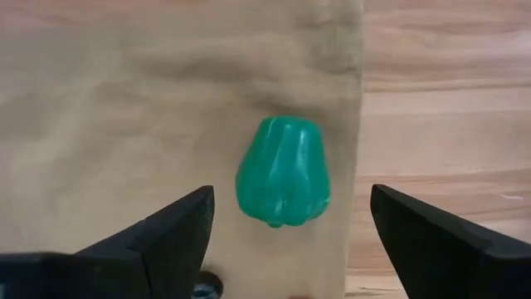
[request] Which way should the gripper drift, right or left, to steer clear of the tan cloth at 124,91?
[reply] Right.
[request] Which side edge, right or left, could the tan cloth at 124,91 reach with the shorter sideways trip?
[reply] Left.
